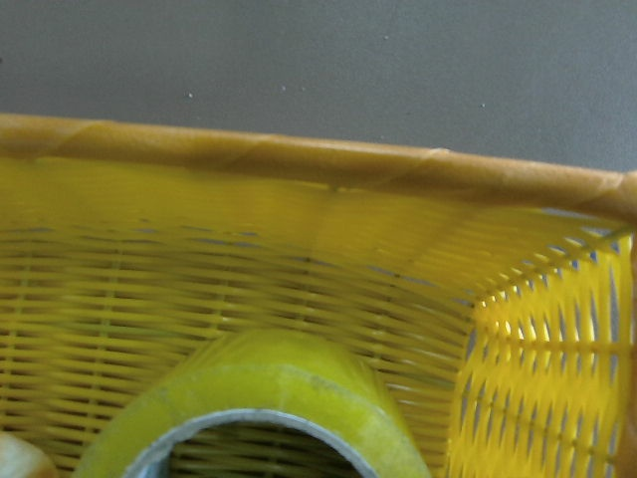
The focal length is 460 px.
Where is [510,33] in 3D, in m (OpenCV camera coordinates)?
(0.076, -0.082, 0.184)

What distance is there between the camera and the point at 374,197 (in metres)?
0.126

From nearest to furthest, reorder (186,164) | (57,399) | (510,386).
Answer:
(186,164)
(510,386)
(57,399)

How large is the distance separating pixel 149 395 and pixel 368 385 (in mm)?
66

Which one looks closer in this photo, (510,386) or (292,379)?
(292,379)

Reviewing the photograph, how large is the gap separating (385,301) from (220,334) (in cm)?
6.4

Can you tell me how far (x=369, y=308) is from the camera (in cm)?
17.5

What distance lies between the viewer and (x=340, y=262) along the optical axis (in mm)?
173

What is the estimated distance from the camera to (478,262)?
0.153 meters

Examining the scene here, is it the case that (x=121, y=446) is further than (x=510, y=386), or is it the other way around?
(x=510, y=386)

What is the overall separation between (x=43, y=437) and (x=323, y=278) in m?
0.125

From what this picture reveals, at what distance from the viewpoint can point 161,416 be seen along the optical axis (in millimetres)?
124

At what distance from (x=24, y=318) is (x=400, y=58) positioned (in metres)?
0.181

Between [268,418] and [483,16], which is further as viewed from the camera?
[483,16]

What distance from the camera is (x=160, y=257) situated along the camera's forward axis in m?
0.177

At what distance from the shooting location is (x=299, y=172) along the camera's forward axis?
4.73 inches

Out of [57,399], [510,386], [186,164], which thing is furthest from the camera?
[57,399]

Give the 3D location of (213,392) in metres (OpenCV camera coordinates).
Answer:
(-0.029, 0.042, 0.124)

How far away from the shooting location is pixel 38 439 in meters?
0.178

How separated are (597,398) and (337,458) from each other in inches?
3.61

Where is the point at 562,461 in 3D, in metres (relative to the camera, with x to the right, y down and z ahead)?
(0.071, 0.065, 0.133)

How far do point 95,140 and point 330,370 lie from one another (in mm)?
91

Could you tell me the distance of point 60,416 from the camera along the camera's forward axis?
17.7 centimetres
